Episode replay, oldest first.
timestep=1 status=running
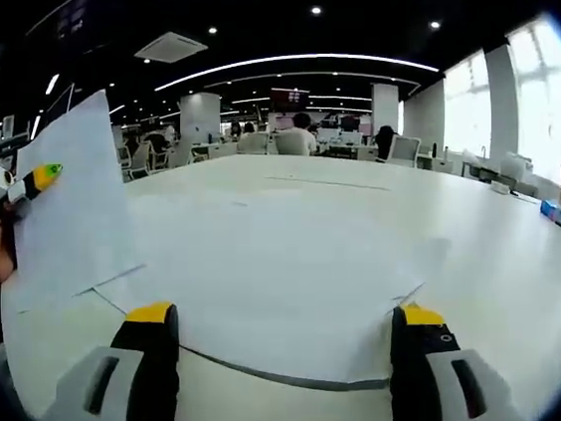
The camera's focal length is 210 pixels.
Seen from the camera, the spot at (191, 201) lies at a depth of 0.34 m.
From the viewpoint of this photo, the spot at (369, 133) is 5.16 m away.
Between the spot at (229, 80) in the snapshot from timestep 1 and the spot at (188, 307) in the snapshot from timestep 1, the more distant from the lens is the spot at (229, 80) in the snapshot from timestep 1.
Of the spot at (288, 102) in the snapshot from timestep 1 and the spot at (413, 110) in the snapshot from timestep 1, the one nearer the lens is the spot at (288, 102) in the snapshot from timestep 1.
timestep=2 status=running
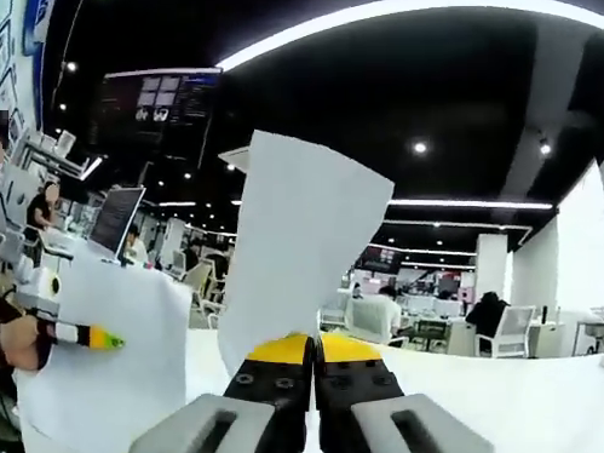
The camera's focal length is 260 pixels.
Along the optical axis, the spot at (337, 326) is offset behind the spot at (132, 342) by 3.33 m.
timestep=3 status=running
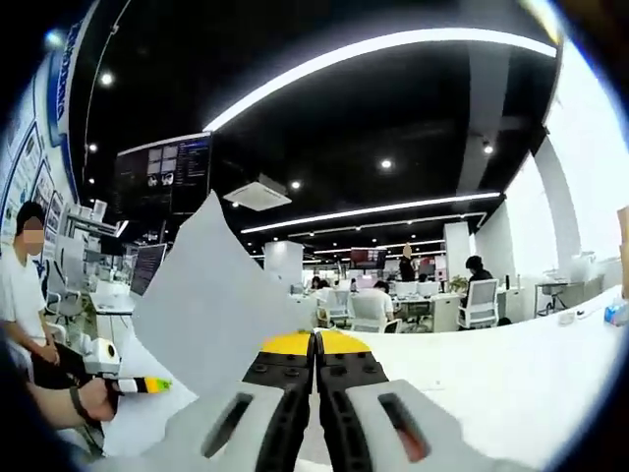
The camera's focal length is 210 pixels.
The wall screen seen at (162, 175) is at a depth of 0.67 m.
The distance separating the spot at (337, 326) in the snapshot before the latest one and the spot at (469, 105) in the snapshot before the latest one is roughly 3.37 m.
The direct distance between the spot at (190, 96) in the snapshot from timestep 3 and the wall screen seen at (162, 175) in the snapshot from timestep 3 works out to 1.90 m.
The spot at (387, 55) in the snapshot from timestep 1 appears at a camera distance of 2.80 m.
